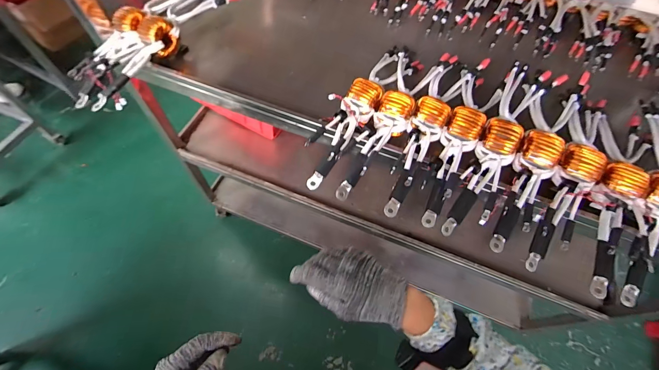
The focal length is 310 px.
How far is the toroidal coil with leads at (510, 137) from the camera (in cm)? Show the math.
Edge pixels: (546, 71), (442, 235)
True size ≈ 38.5 cm
Size in pixels = √((546 - 442)² + (235 - 71)²) = 194 px
Distance = focal length × true size / size in pixels = 310 × 38.5 / 194 = 61.5 cm
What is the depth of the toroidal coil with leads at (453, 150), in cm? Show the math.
Edge pixels: (490, 59), (430, 228)
True size ≈ 36.0 cm
Size in pixels = √((490 - 430)² + (228 - 59)²) = 179 px
Distance = focal length × true size / size in pixels = 310 × 36.0 / 179 = 62.3 cm
